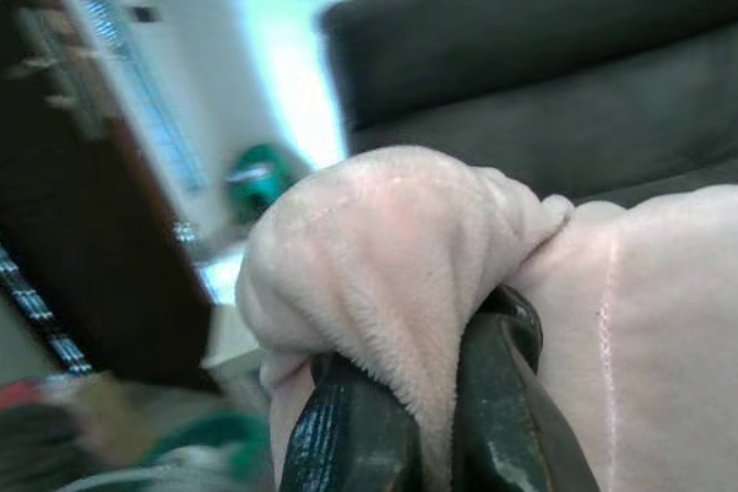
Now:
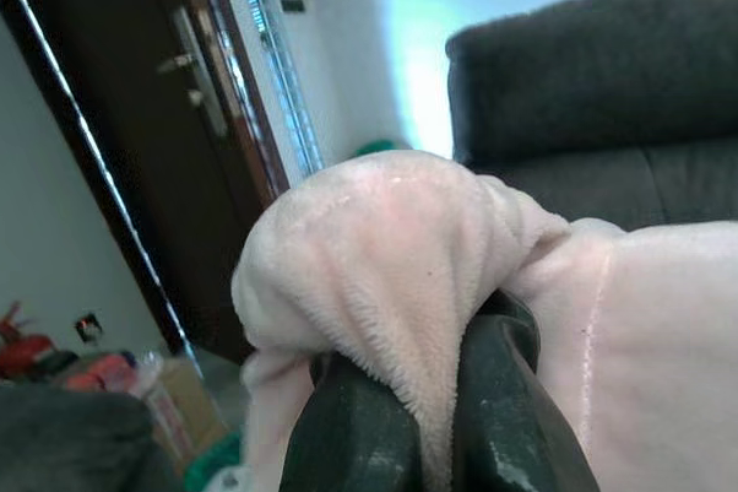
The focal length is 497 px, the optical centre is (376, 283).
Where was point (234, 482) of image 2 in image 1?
[181, 461]
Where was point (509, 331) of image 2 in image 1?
on the gripper
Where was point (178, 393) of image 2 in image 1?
[97, 407]
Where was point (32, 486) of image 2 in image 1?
out of view
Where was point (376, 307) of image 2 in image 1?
moved
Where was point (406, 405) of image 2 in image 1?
on the gripper
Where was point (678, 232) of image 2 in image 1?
on the gripper
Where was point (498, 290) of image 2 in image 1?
on the gripper
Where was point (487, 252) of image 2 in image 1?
on the gripper
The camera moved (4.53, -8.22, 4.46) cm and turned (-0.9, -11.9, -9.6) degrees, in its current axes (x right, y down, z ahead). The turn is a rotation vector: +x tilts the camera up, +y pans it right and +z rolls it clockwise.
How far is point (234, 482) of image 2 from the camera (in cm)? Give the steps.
In image 1: (181, 461)
Lens distortion: small
Without the rotation = (181, 461) rotated by (0.9, 11.9, 9.6) degrees = (269, 417)
Disparity in y = 417 - 482 = -65 px
Pixels from centre = 417 - 283 = 134 px
Depth = (focal length · move down - pixels from centre · move ahead) / disparity = (497 · (-8.22) - 134 · 4.46) / (-65) = (-4085.34 - 597.64) / (-65) = -4682.98 / (-65) = 72.0 cm
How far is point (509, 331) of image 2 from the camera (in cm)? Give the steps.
In image 1: it moves with the camera, so can't triangulate
Depth by eye ≈ 7.2 cm
